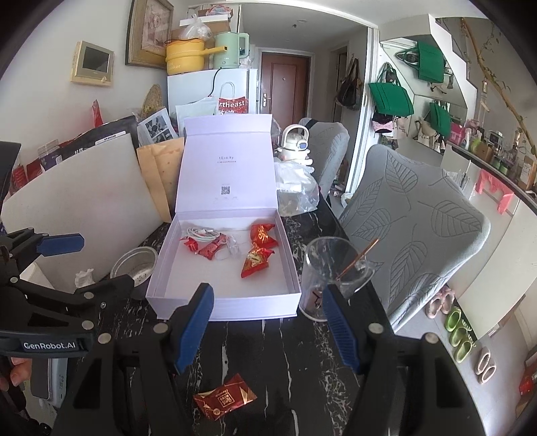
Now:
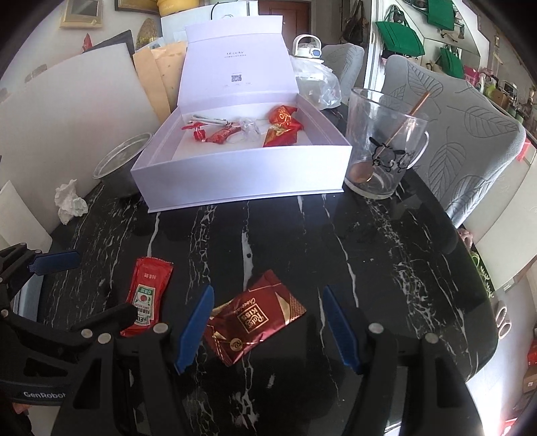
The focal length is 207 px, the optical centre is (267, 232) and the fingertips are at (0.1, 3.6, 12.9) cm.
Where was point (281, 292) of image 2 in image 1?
[243, 386]
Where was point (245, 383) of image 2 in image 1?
[221, 431]
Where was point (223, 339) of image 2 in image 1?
[209, 408]
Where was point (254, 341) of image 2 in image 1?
[226, 411]
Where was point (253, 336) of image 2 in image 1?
[226, 408]
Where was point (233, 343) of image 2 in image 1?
[214, 410]
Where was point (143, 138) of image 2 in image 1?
[148, 251]
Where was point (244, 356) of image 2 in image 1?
[220, 417]
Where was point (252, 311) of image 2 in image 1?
[226, 396]
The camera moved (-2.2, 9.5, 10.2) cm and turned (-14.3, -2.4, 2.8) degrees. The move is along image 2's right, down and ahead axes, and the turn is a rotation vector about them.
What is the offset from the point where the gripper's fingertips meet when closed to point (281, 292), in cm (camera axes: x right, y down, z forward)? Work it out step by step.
In image 1: (243, 386)
Lens distortion: too large to triangulate
Estimated depth ≈ 14.5 cm
Right of the camera ≈ 1.0 cm
Down from the camera ≈ 4.4 cm
Offset = (right, down, depth) − fingertips = (1.0, 4.4, 14.5) − (0.1, 3.6, 12.9) = (0.9, 0.8, 1.6) cm
Between the fingers? maybe
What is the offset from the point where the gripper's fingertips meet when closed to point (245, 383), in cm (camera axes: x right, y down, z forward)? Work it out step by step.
In image 1: (221, 431)
Lens distortion: too large to triangulate
Estimated depth ≈ 11.0 cm
Right of the camera ≈ -1.4 cm
Down from the camera ≈ 10.1 cm
Offset = (right, down, depth) − fingertips = (-1.4, 10.1, 11.0) − (0.1, 3.6, 12.9) = (-1.5, 6.5, -1.9) cm
Between the fingers? no
